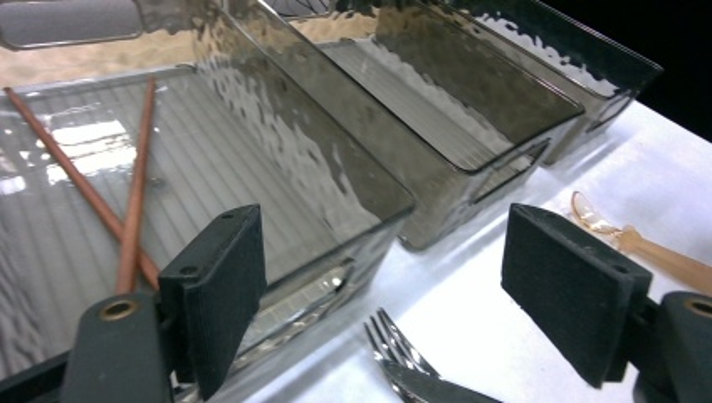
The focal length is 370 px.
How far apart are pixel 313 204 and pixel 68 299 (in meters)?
0.137

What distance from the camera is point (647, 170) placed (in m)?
0.377

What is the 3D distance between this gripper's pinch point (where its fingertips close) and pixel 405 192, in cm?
5.6

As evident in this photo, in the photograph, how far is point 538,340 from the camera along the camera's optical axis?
21.7 centimetres

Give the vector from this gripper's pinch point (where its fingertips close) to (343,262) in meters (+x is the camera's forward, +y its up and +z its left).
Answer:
(0.036, -0.017, 0.015)

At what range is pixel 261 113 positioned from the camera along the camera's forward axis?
9.95 inches

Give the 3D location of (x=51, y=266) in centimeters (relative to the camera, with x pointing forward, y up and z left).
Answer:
(18.2, -3.2, 15.4)

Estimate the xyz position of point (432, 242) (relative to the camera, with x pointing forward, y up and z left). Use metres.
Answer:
(0.236, -0.026, -0.049)

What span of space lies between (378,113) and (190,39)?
0.656 ft

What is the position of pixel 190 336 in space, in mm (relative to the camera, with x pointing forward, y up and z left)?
(64, -24, 29)

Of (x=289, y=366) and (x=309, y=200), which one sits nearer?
(x=289, y=366)

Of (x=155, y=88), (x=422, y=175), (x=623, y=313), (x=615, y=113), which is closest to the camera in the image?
(x=623, y=313)

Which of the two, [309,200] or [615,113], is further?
[615,113]

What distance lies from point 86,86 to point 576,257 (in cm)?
33.7

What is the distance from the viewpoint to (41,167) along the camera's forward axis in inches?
8.62

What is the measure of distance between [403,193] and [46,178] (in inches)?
8.33

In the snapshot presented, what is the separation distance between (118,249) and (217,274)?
16.3 centimetres

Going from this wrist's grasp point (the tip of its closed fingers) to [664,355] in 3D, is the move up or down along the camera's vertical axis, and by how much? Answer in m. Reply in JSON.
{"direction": "down", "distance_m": 0.017}

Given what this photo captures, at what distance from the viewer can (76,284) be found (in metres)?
0.179

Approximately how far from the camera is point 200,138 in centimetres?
26.5

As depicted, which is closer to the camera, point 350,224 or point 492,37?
point 350,224

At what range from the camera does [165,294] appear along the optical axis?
65 millimetres

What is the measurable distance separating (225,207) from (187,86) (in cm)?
13.6

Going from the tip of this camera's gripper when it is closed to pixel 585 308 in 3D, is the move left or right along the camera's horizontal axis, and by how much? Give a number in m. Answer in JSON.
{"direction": "right", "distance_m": 0.035}

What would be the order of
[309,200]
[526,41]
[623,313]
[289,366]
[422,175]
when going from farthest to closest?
[526,41] > [309,200] > [422,175] > [289,366] > [623,313]

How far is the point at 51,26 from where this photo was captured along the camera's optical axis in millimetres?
247

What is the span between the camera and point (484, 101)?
12.68 inches
